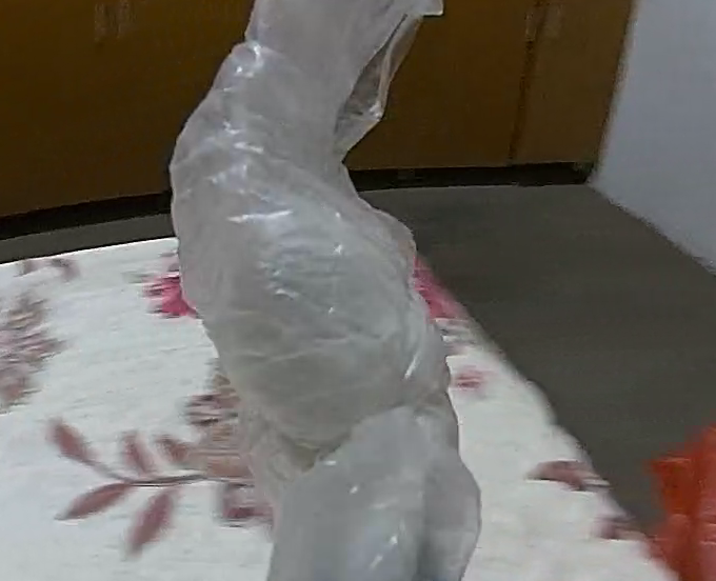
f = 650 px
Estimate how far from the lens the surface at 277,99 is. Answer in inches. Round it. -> 5 inches
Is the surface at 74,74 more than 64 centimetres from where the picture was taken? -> yes
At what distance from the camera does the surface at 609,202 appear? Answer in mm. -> 2084 millimetres
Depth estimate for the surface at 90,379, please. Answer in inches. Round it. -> 14 inches
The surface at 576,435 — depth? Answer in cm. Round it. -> 109 centimetres
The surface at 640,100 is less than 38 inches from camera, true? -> no
